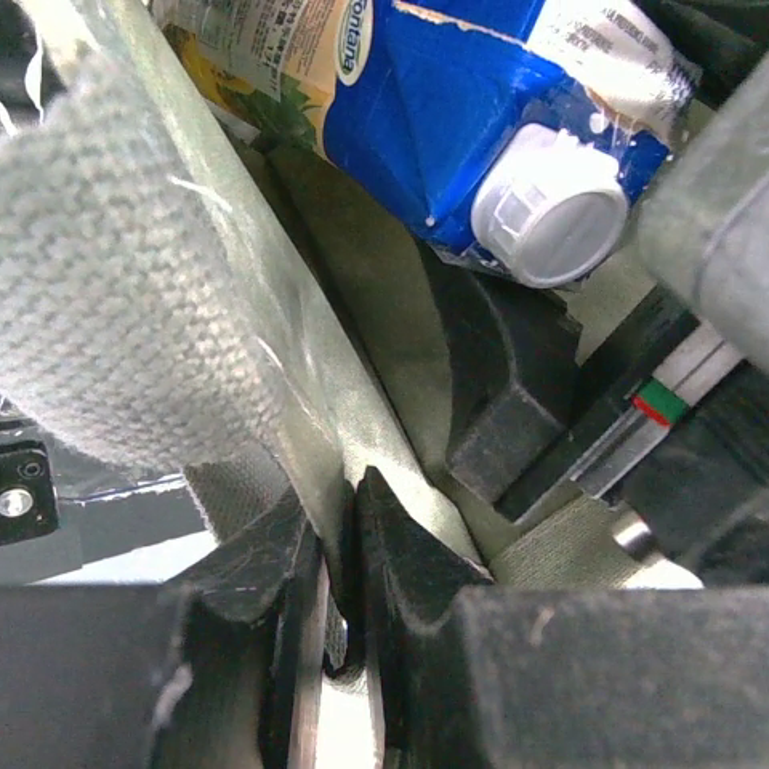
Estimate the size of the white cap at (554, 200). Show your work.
Real size ≈ 3.0 cm
Edges: (514, 276), (584, 146)
Size in pixels = √((584 − 514)² + (276 − 146)²) = 148 px
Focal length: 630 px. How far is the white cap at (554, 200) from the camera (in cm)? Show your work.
Distance = focal length × real size / size in pixels = 630 × 3.0 / 148 = 12.8 cm
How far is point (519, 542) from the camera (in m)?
0.195
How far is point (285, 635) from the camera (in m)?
0.064
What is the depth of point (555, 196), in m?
0.132
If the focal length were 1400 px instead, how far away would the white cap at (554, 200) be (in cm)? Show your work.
Distance = focal length × real size / size in pixels = 1400 × 3.0 / 148 = 28.4 cm
